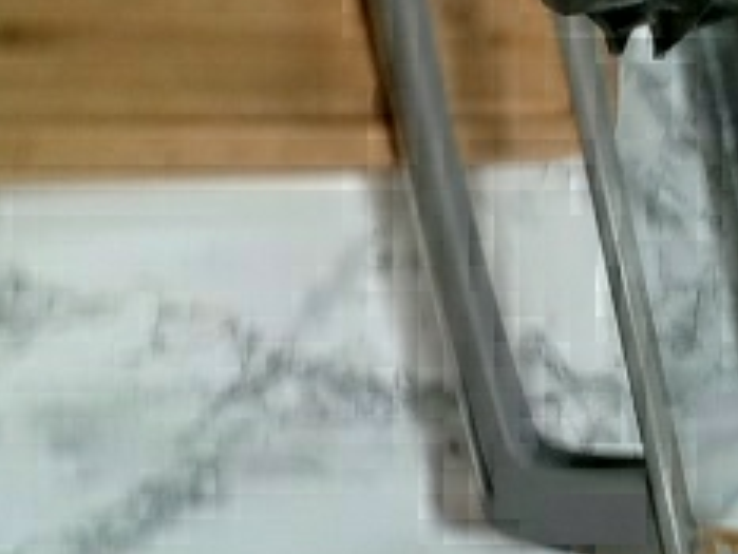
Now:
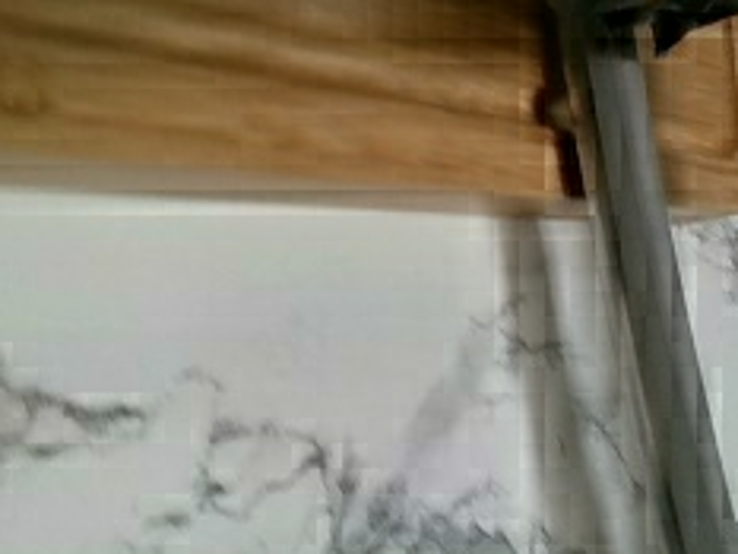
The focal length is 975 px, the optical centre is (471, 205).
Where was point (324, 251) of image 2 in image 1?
[231, 211]
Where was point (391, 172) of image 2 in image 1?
[252, 165]
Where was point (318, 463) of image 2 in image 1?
[229, 335]
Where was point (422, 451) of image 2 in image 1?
[307, 328]
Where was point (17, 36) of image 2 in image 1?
[13, 125]
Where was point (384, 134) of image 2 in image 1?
[247, 142]
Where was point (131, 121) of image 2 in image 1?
[79, 159]
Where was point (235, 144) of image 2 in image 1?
[143, 162]
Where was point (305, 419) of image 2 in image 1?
[220, 310]
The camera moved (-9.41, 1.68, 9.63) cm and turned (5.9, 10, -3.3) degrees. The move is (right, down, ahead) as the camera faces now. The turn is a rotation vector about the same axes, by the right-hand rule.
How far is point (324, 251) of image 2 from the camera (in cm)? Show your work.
In image 1: (231, 211)
Lens distortion: small
Corrected for the turn = (231, 211) rotated by (-5.9, -10, 3.3) degrees = (36, 296)
Parallax in x = 36 - 324 = -288 px
Pixels from centre = 36 - 471 = -435 px
Depth = (focal length × move right - pixels from centre × move ahead) / parallax = (975 × (-9.41) - (-435) × 9.63) / (-288) = (-9174.75 - (-4189.05)) / (-288) = -4985.7 / (-288) = 17.3 cm
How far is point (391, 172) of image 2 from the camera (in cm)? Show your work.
In image 1: (252, 165)
Lens distortion: small
Corrected for the turn = (252, 165) rotated by (-5.9, -10, 3.3) degrees = (64, 248)
Parallax in x = 64 - 391 = -327 px
Pixels from centre = 64 - 471 = -407 px
Depth = (focal length × move right - pixels from centre × move ahead) / parallax = (975 × (-9.41) - (-407) × 9.63) / (-327) = (-9174.75 - (-3919.41)) / (-327) = -5255.34 / (-327) = 16.1 cm
